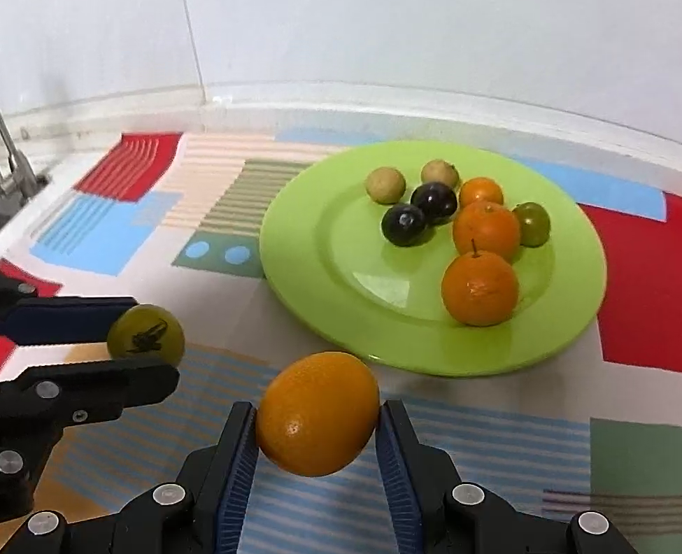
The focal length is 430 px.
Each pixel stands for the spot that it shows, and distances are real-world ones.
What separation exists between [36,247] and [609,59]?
485mm

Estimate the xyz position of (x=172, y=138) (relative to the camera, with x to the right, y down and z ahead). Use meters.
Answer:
(-0.166, -0.140, 0.391)

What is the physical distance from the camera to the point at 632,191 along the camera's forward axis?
297 millimetres

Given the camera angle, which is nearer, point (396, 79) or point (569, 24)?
point (569, 24)

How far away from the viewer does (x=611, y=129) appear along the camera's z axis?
0.963 feet

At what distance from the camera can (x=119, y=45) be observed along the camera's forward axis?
0.352m

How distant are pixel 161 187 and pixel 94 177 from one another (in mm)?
84

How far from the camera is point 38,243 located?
296 millimetres

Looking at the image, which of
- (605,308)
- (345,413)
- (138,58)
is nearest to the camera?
(345,413)

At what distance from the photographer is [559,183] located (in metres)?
0.310

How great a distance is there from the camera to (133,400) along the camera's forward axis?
122 mm

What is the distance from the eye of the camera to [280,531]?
6.09 inches

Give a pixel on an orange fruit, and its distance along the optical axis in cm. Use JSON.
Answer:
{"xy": [318, 413], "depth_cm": 9.9}

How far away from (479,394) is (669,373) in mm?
125

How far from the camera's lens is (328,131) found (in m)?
0.360

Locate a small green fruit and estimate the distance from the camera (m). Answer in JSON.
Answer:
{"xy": [531, 224], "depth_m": 0.253}

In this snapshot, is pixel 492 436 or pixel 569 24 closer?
pixel 492 436

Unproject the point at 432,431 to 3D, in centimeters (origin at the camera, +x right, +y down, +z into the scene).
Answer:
(4.3, 7.0, 18.6)

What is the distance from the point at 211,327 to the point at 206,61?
0.869 feet
